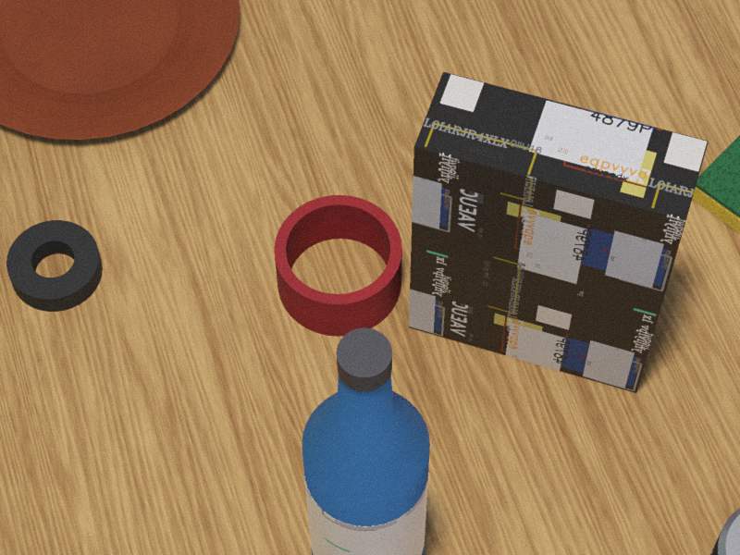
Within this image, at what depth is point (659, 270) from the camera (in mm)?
1102

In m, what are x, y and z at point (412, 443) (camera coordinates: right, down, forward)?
(0.024, 0.096, 1.001)

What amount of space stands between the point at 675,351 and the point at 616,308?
0.416 feet

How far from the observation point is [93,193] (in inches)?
52.65

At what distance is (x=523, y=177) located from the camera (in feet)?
3.488

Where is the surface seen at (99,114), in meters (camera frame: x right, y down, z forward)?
(-0.213, -0.128, 1.362)

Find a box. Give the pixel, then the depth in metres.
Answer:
[546,228], 1.104 metres

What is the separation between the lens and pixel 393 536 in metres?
1.062

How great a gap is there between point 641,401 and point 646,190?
9.38 inches

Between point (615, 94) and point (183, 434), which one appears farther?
point (615, 94)

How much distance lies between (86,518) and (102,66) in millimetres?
389

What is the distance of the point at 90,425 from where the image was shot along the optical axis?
1.238 m

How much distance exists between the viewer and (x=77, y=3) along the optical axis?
142.8 centimetres

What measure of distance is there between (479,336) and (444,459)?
94mm

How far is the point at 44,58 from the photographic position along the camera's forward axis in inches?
55.07

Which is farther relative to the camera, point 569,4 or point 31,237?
point 569,4

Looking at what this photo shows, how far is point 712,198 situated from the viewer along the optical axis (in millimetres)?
1309

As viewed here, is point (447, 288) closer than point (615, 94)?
Yes
